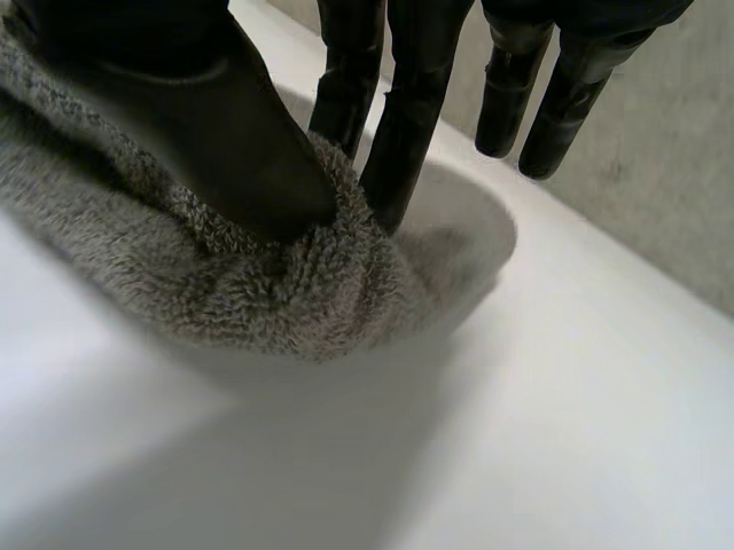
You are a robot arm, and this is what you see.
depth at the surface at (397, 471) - 24 centimeters.
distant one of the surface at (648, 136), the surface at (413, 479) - The surface at (648, 136).
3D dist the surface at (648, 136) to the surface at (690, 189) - 8 centimeters.
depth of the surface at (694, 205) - 55 centimeters.
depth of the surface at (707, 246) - 55 centimeters.
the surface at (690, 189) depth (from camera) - 55 centimeters.
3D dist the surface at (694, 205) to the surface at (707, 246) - 5 centimeters.
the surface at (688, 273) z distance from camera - 56 centimeters.
